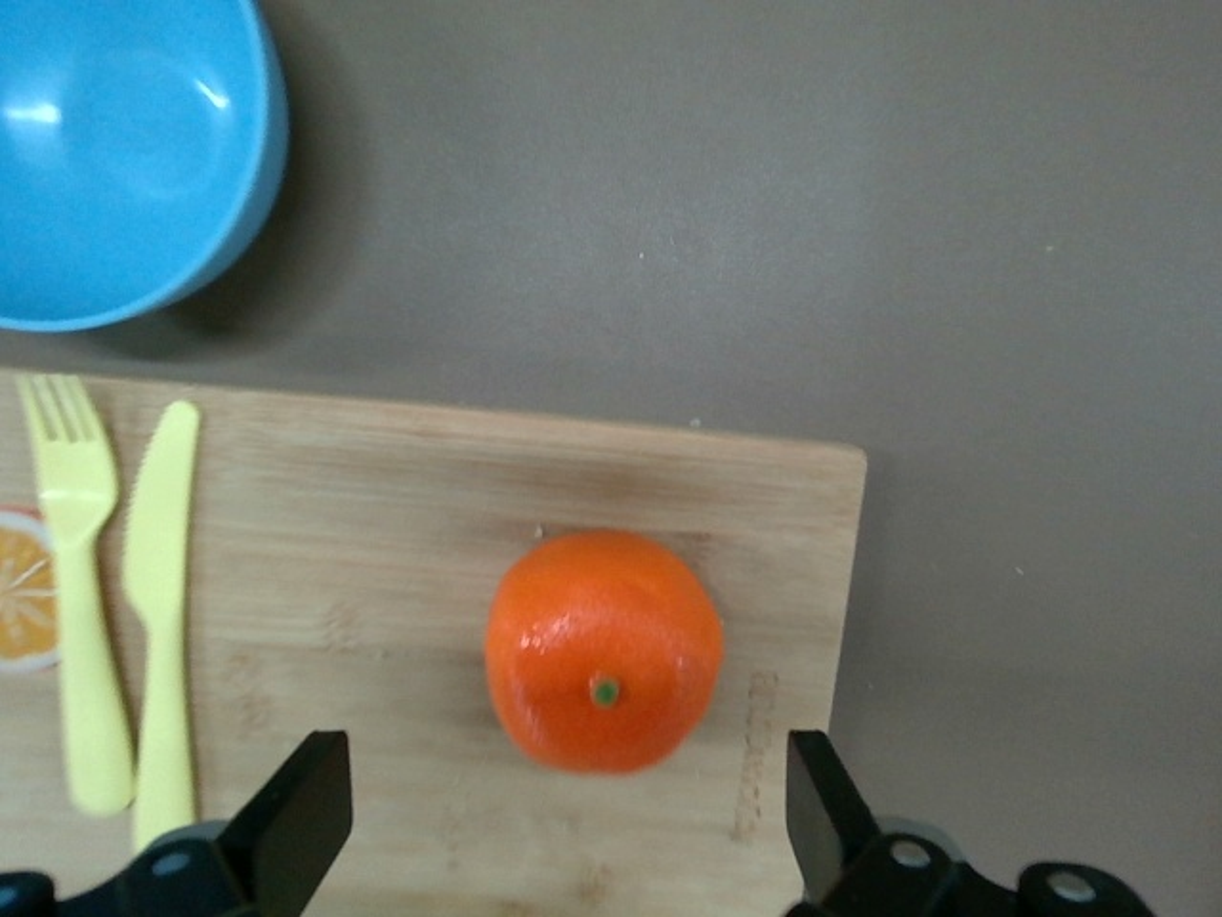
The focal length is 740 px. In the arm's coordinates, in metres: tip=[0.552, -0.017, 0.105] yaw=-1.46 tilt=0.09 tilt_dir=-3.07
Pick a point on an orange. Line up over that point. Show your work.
Orange: at (606, 652)
Going straight down, the gripper lands at: (581, 657)
Offset right in the picture ≈ 0.007 m
Offset up in the picture ≈ 0.001 m
Picture right, in the arm's axes = (cos(yaw), sin(yaw)) = (cos(-1.46), sin(-1.46)) = (0.111, -0.994)
Picture up, in the arm's axes = (-sin(yaw), cos(yaw)) = (0.994, 0.111)
Move = offset right · picture right + offset up · picture up = 0.007 · (0.111, -0.994) + 0.001 · (0.994, 0.111) = (0.002, -0.007) m
Goal = tip + move = (0.552, -0.017) + (0.002, -0.007) = (0.554, -0.024) m
Distance to move = √(0.002² + (-0.007)²) = 0.007 m
Lined up to begin with (within 0.02 m)? 0.007 < 0.02, so yes
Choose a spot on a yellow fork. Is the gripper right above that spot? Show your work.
Yellow fork: at (73, 574)
Going straight down, the gripper lands at: (581, 657)
Offset right in the picture ≈ -0.178 m
Offset up in the picture ≈ 0.011 m
Picture right, in the arm's axes = (cos(yaw), sin(yaw)) = (cos(-1.46), sin(-1.46)) = (0.111, -0.994)
Picture up, in the arm's axes = (-sin(yaw), cos(yaw)) = (0.994, 0.111)
Move = offset right · picture right + offset up · picture up = -0.178 · (0.111, -0.994) + 0.011 · (0.994, 0.111) = (-0.009, 0.178) m
Goal = tip + move = (0.552, -0.017) + (-0.009, 0.178) = (0.543, 0.161) m
Distance to move = √((-0.009)² + 0.178²) = 0.178 m
Lined up (within 0.02 m)? 0.178 ≥ 0.02, so no
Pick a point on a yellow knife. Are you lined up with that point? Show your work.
Yellow knife: at (165, 595)
Going straight down, the gripper lands at: (581, 657)
Offset right in the picture ≈ -0.149 m
Offset up in the picture ≈ 0.001 m
Picture right, in the arm's axes = (cos(yaw), sin(yaw)) = (cos(-1.46), sin(-1.46)) = (0.111, -0.994)
Picture up, in the arm's axes = (-sin(yaw), cos(yaw)) = (0.994, 0.111)
Move = offset right · picture right + offset up · picture up = -0.149 · (0.111, -0.994) + 0.001 · (0.994, 0.111) = (-0.016, 0.148) m
Goal = tip + move = (0.552, -0.017) + (-0.016, 0.148) = (0.536, 0.131) m
Distance to move = √((-0.016)² + 0.148²) = 0.149 m
Lined up (within 0.02 m)? 0.149 ≥ 0.02, so no
